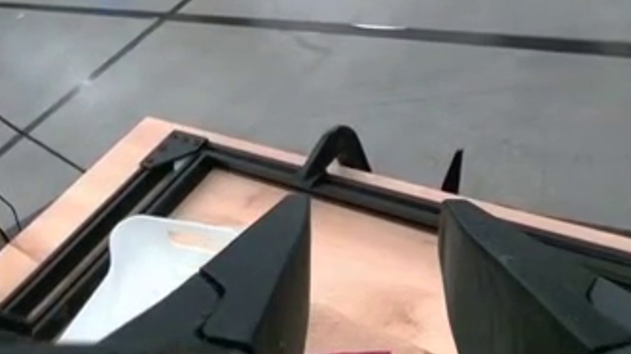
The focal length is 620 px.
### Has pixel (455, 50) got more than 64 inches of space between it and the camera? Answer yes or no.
Yes

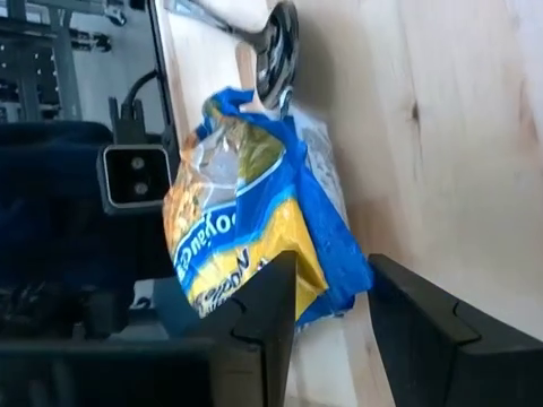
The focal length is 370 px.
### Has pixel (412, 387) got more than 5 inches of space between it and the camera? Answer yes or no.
No

